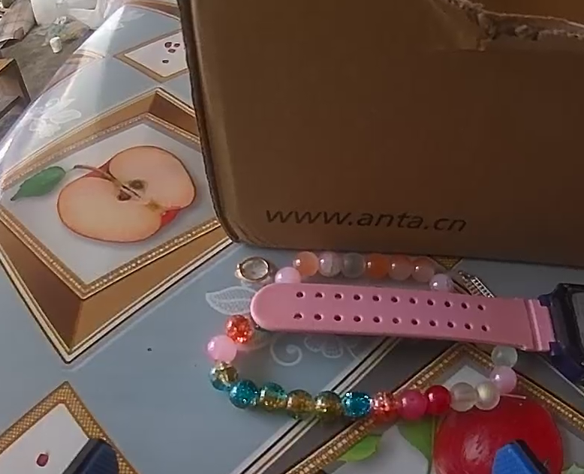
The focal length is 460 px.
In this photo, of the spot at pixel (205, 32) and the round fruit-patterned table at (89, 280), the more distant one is the round fruit-patterned table at (89, 280).
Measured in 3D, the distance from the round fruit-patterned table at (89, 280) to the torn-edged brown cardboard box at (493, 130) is 6.3 in.
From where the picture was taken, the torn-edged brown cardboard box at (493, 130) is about 5.2 in away.
